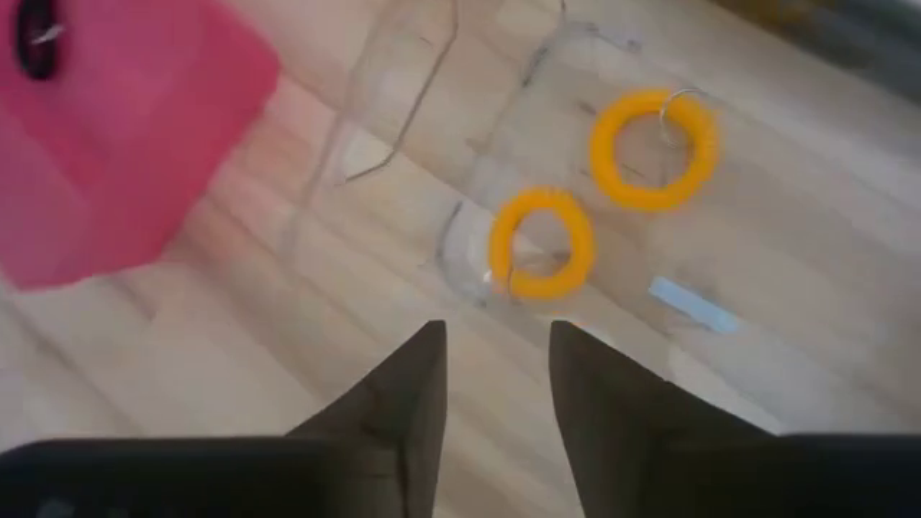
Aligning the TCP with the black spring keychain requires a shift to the left.
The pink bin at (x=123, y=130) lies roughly 12.3 inches from the fingertips.
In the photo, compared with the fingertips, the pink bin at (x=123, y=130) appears higher.
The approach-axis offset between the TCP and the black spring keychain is 9.6 inches.
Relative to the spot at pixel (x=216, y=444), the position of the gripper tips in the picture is higher.
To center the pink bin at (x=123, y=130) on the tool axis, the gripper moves 8.9 inches to the left and 1.2 inches up.
